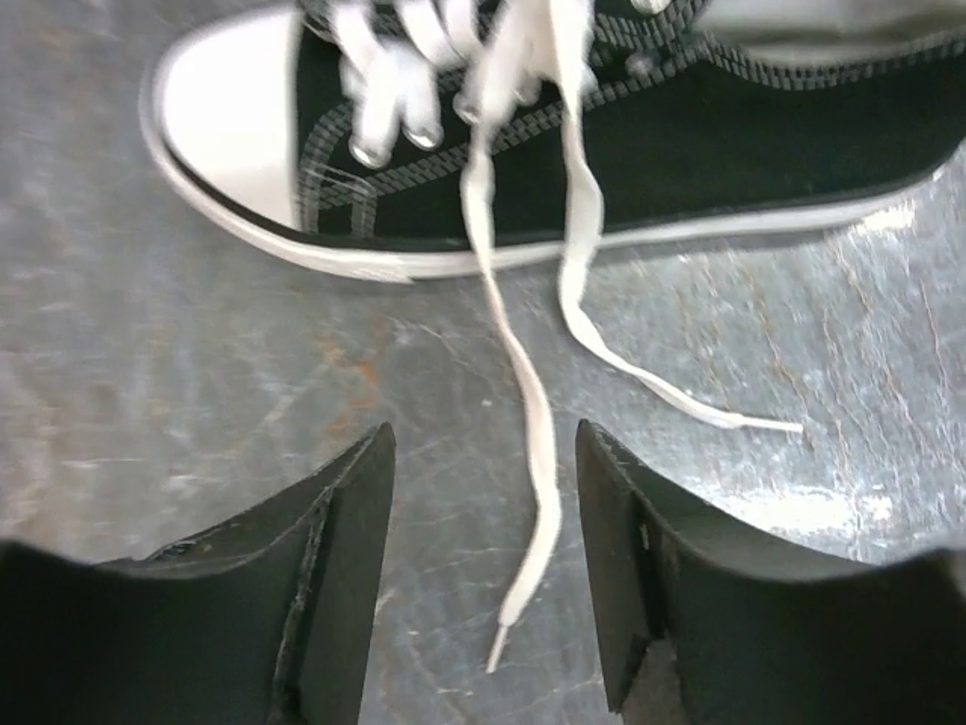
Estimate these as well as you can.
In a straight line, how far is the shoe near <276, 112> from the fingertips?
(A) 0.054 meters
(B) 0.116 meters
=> (B) 0.116 meters
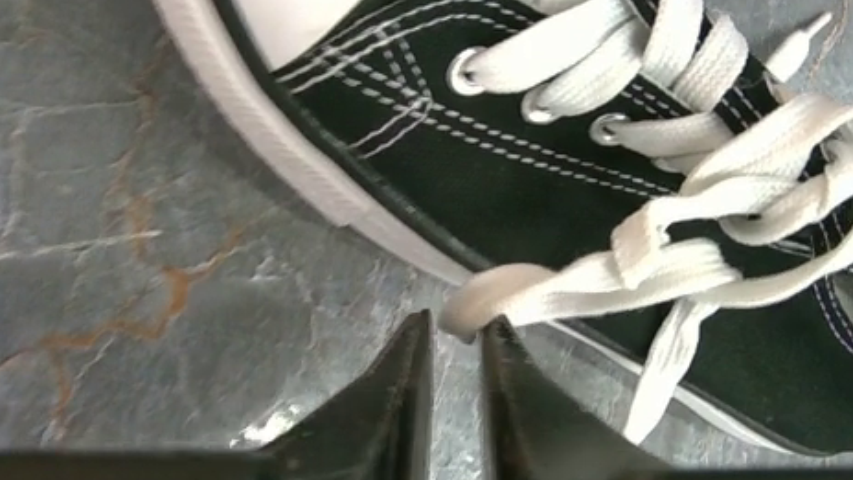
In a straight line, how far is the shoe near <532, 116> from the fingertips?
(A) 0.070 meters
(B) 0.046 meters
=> (B) 0.046 meters
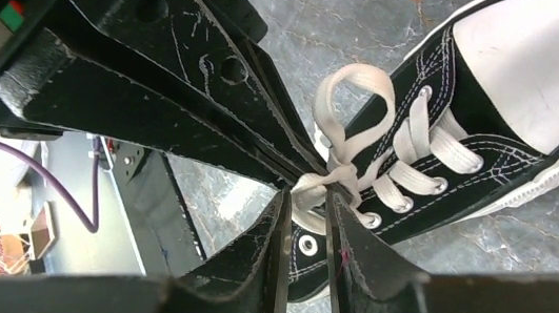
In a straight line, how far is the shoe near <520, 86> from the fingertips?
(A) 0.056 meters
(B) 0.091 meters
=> (B) 0.091 meters
